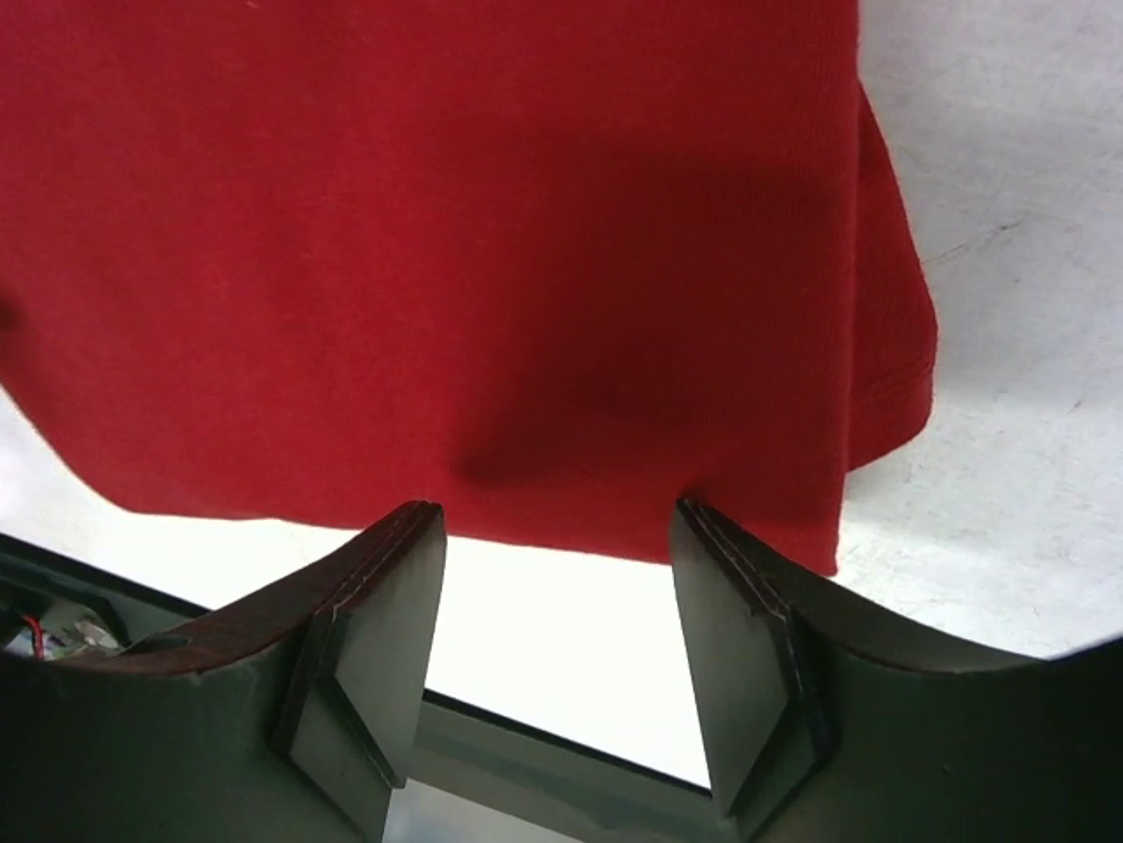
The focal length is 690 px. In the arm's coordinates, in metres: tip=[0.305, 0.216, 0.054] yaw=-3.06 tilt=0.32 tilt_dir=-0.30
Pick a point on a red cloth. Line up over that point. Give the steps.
Red cloth: pixel (548, 271)
Going straight down, the gripper lands at: (567, 450)
Gap right in the image ≈ -0.005 m
Gap up in the image ≈ 0.044 m
Image right, in the arm's axes = (cos(yaw), sin(yaw)) = (cos(-3.06), sin(-3.06)) = (-0.997, -0.082)
Image up, in the arm's axes = (-sin(yaw), cos(yaw)) = (0.082, -0.997)
Move = gap right × image right + gap up × image up = -0.005 × (-0.997, -0.082) + 0.044 × (0.082, -0.997) = (0.009, -0.043) m
Goal = tip + move = (0.305, 0.216) + (0.009, -0.043) = (0.314, 0.173) m
Length of the move = √(0.009² + (-0.043)²) = 0.044 m
Lined up already (within 0.02 m)? 0.044 ≥ 0.02, so no
